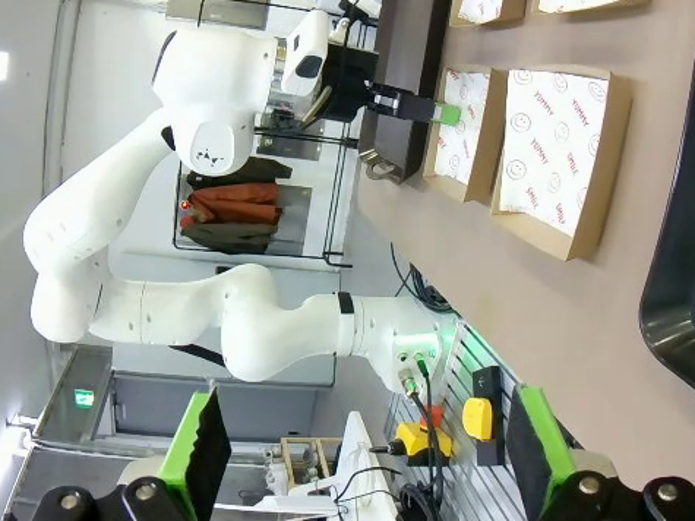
### What's the camera depth reading for pixel (577, 41), in metres?
The camera is 0.41 meters from pixel (577, 41).

### Is it pixel (442, 72) or pixel (18, 460) that's closer to the camera?
Pixel (442, 72) sits closer.

### What's the depth to pixel (300, 144), in metres?
It's roughly 4.20 meters from the lens.

### Which one is closer to the lens, pixel (365, 502) or pixel (38, 81), in this image?
I'd say pixel (365, 502).

### Estimate how far from the lens pixel (13, 2) is. Measure in metres.
Somewhere near 2.49 meters.

### Please give distance of pixel (18, 460) from pixel (13, 2). Measure in metres.
roughly 2.90 meters

